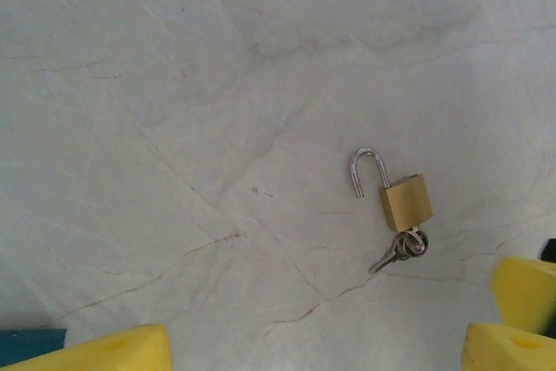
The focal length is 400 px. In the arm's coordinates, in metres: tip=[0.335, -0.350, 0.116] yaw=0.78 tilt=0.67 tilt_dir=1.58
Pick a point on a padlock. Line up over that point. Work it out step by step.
Padlock: pixel (406, 201)
Where the gripper would land: (210, 278)
Error right in the picture ~ 0.099 m
Error up in the picture ~ 0.032 m
Picture right, in the arm's axes = (cos(yaw), sin(yaw)) = (cos(0.78), sin(0.78)) = (0.711, 0.703)
Picture up, in the arm's axes = (-sin(yaw), cos(yaw)) = (-0.703, 0.711)
Move = error right * picture right + error up * picture up = 0.099 * (0.711, 0.703) + 0.032 * (-0.703, 0.711) = (0.048, 0.092) m
Goal = tip + move = (0.335, -0.350) + (0.048, 0.092) = (0.383, -0.258) m
Length of the move = sqrt(0.048**2 + 0.092**2) = 0.104 m
Already lined up (within 0.02 m)? 0.104 >= 0.02, so no
